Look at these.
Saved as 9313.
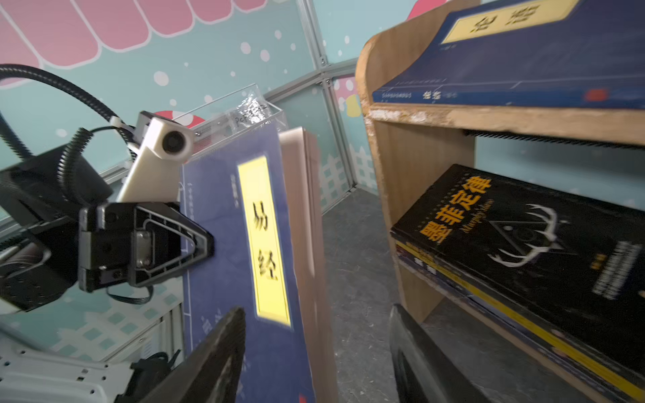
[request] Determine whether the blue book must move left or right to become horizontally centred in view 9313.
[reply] left
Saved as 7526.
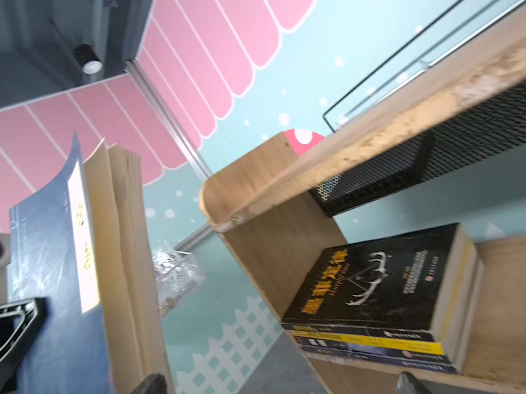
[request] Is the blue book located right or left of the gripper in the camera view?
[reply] left
